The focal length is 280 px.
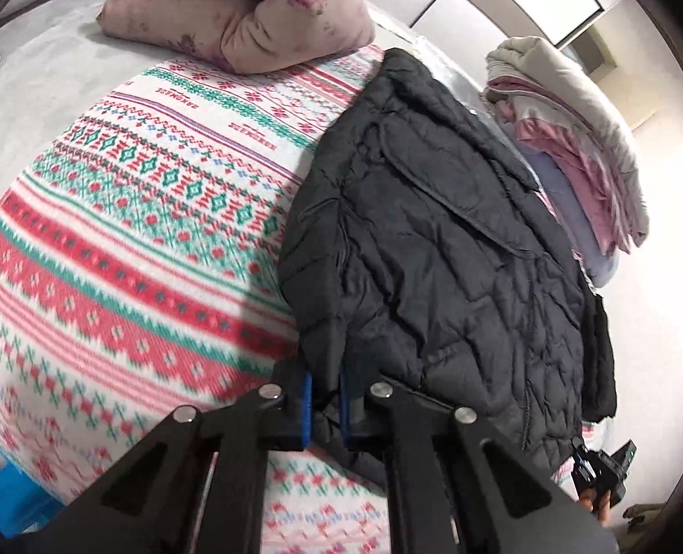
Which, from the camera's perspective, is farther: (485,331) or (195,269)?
(485,331)

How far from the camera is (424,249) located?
0.179m

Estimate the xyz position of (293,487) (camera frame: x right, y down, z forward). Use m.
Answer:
(-0.022, 0.106, 0.107)

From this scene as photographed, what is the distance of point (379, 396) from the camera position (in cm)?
7.5

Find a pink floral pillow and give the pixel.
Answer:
(245, 27)

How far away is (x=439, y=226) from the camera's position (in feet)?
0.645

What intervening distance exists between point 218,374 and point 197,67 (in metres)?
0.248

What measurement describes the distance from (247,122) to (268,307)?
0.139 meters

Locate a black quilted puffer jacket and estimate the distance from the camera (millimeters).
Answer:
[447, 256], 187 millimeters

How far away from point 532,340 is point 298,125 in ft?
0.999

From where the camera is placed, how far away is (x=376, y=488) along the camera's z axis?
5.04 inches

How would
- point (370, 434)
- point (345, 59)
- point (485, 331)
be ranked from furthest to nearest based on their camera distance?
1. point (345, 59)
2. point (485, 331)
3. point (370, 434)

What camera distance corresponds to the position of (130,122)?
4.75 inches

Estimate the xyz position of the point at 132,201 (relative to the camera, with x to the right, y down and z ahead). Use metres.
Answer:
(-0.110, -0.040, 0.112)

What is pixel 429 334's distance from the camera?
15.3 centimetres

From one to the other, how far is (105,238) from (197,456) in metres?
0.112

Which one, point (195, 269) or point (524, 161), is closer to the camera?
point (195, 269)

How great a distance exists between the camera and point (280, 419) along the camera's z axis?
2.69 inches

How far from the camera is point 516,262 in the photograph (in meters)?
0.253
